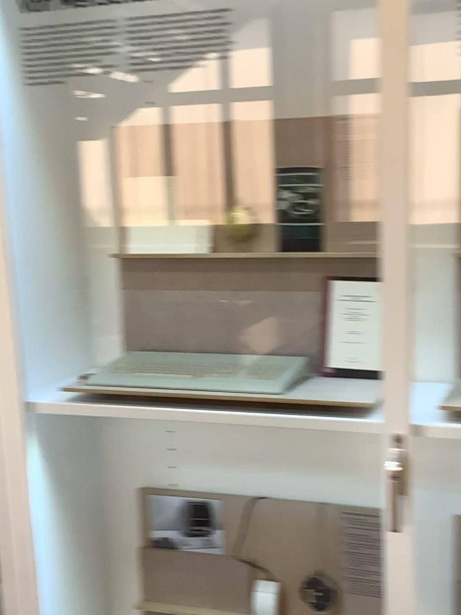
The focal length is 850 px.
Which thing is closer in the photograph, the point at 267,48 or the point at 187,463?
the point at 267,48

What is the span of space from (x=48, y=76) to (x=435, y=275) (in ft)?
3.49

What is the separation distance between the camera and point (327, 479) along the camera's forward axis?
2040mm

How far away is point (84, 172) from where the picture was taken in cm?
218

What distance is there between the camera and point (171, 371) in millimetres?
2004

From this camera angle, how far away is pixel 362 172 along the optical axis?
1.90 m

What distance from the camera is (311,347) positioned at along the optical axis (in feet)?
6.50

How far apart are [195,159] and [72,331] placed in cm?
56

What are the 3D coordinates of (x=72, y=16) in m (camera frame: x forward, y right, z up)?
(2.13, -0.39, 0.71)

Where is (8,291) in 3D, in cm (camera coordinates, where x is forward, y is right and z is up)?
(192, -49, 3)

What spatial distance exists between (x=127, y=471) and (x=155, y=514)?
14 cm

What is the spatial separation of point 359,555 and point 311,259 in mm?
733

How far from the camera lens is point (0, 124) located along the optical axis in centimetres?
194

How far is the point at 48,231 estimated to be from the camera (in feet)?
7.05

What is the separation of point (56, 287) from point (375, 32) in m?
1.00

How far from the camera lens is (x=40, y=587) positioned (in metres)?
2.12

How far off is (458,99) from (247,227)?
1.84 feet

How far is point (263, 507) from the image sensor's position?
2.14 m

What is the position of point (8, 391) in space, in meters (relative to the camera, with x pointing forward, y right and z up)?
(1.93, -0.50, -0.19)
